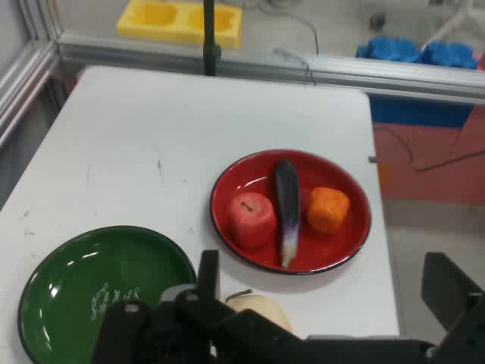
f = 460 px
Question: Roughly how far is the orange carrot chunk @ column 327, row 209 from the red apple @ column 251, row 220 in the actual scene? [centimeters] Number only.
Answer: 11.4

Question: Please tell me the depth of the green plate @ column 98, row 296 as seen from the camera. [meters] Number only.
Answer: 0.608

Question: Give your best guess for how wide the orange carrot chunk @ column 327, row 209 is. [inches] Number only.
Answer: 2.2

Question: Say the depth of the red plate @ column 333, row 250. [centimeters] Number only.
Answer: 67.4

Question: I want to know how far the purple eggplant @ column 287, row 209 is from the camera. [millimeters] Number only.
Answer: 690

